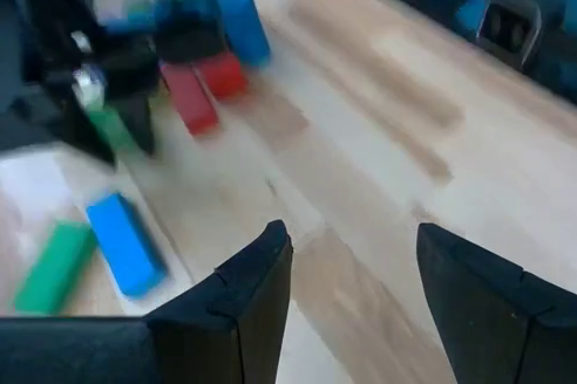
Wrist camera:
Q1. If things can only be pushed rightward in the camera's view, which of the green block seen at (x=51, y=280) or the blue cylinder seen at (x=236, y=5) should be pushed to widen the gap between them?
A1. the blue cylinder

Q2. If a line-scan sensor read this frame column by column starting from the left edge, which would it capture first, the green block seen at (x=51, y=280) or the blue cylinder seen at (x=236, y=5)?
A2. the green block

